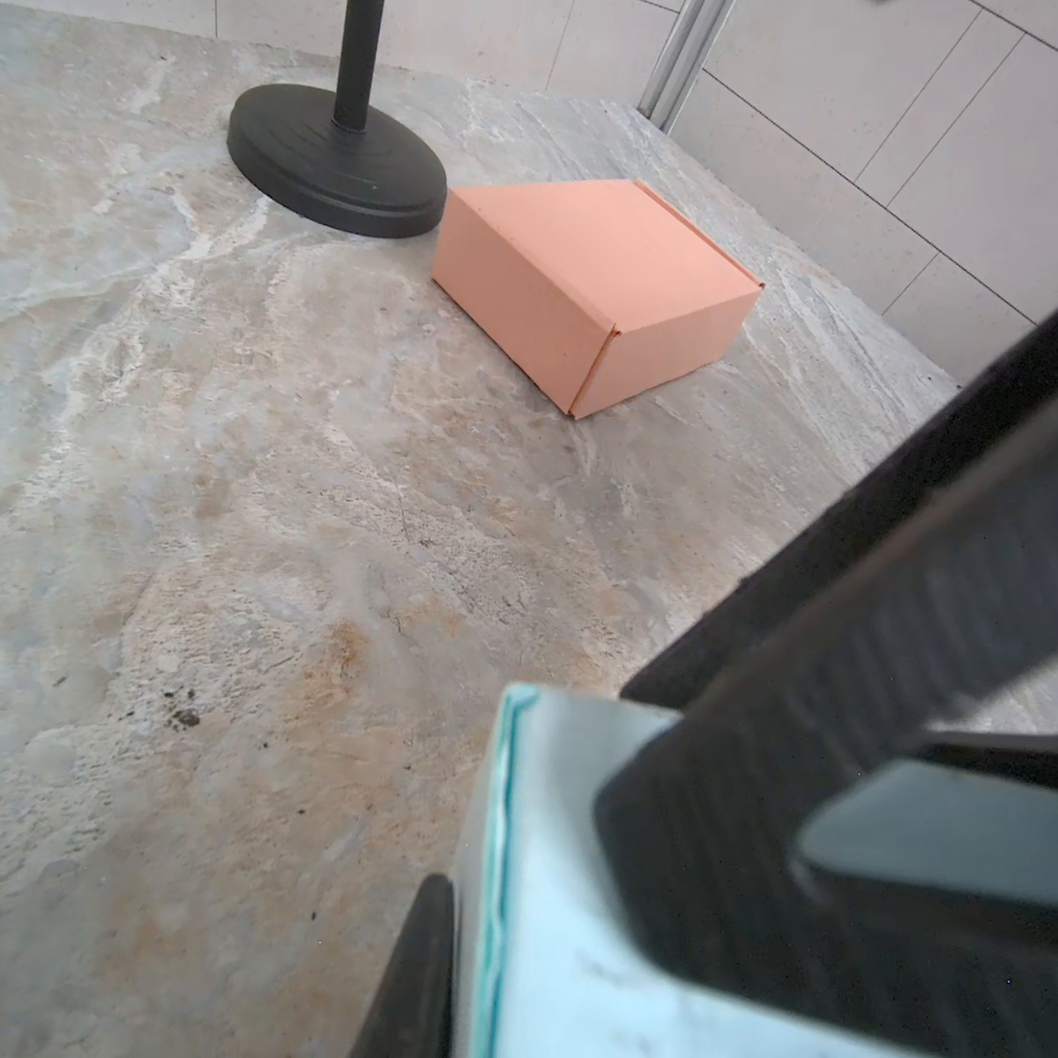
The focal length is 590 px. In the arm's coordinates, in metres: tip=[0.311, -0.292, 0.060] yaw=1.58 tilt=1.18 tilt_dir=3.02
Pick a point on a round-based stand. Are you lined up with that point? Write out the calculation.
Round-based stand: at (368, 182)
Going straight down, the gripper lands at: (466, 905)
Offset right in the picture ≈ -0.044 m
Offset up in the picture ≈ 0.306 m
Picture right, in the arm's axes = (cos(yaw), sin(yaw)) = (cos(1.58), sin(1.58)) = (-0.009, 1.000)
Picture up, in the arm's axes = (-sin(yaw), cos(yaw)) = (-1.000, -0.009)
Move = offset right × picture right + offset up × picture up = -0.044 × (-0.009, 1.000) + 0.306 × (-1.000, -0.009) = (-0.306, -0.047) m
Goal = tip + move = (0.311, -0.292) + (-0.306, -0.047) = (0.005, -0.339) m
Distance to move = √((-0.306)² + (-0.047)²) = 0.310 m
Lined up (within 0.02 m)? 0.310 ≥ 0.02, so no
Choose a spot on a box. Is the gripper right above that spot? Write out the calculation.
Box: at (580, 270)
Going straight down, the gripper lands at: (466, 905)
Offset right in the picture ≈ 0.052 m
Offset up in the picture ≈ 0.237 m
Picture right, in the arm's axes = (cos(yaw), sin(yaw)) = (cos(1.58), sin(1.58)) = (-0.009, 1.000)
Picture up, in the arm's axes = (-sin(yaw), cos(yaw)) = (-1.000, -0.009)
Move = offset right × picture right + offset up × picture up = 0.052 × (-0.009, 1.000) + 0.237 × (-1.000, -0.009) = (-0.237, 0.050) m
Goal = tip + move = (0.311, -0.292) + (-0.237, 0.050) = (0.074, -0.242) m
Distance to move = √((-0.237)² + 0.050²) = 0.242 m
Lined up (within 0.02 m)? 0.242 ≥ 0.02, so no
